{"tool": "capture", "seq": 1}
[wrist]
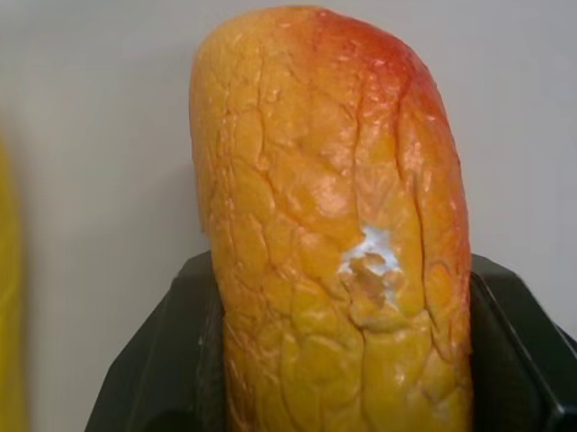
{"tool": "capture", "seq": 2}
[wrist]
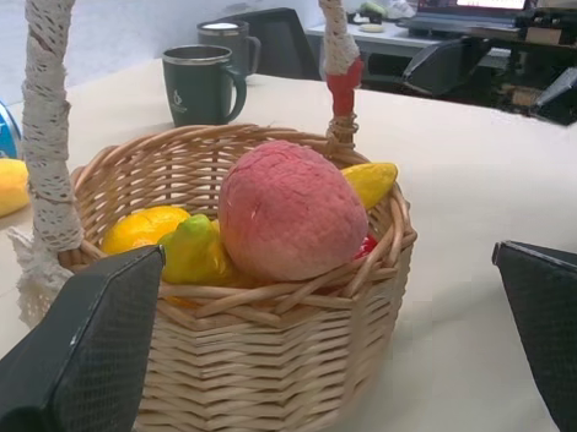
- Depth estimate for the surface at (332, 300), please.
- 0.189 m
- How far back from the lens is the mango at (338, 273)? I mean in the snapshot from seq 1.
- 0.062 m
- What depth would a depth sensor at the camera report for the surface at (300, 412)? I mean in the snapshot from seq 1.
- 0.060 m
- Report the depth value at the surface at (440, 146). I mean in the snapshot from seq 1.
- 0.069 m
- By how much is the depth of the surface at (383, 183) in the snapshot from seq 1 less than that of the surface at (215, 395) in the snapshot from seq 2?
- 0.138 m
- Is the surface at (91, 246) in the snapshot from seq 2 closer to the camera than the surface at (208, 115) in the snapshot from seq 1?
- no
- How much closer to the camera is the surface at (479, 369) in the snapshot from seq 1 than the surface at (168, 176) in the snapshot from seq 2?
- 0.263 m
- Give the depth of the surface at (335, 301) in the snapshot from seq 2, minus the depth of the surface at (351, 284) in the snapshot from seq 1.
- 0.128 m
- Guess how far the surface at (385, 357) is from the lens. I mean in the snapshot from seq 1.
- 0.060 m
